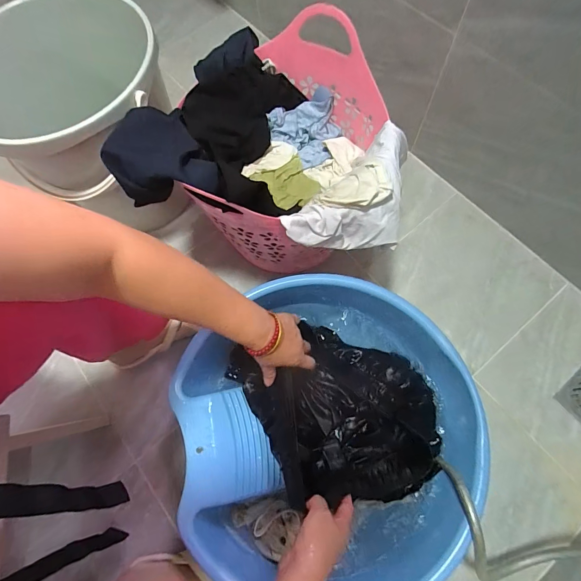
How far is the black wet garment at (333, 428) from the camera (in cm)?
57.3
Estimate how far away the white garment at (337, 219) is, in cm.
51.7
